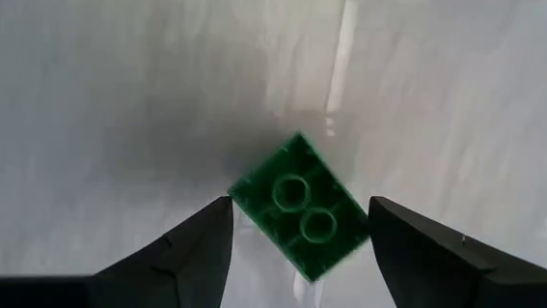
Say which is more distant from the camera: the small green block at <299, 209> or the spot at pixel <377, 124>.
spot at pixel <377, 124>
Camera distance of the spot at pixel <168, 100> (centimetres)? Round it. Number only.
11
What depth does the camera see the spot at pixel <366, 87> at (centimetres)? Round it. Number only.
13
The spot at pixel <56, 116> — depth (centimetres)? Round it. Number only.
11
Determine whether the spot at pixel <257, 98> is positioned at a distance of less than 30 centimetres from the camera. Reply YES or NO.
YES
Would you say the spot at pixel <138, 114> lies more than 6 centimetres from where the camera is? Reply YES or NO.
YES
